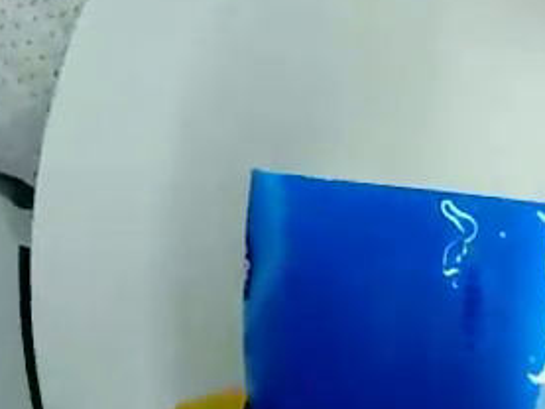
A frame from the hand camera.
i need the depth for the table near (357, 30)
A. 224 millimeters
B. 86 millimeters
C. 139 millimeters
C
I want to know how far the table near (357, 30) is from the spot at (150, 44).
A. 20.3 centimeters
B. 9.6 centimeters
B
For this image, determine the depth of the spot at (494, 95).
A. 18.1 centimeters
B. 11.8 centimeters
B
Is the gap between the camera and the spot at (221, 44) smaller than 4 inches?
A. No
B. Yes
A
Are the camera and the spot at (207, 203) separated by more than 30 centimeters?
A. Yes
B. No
B
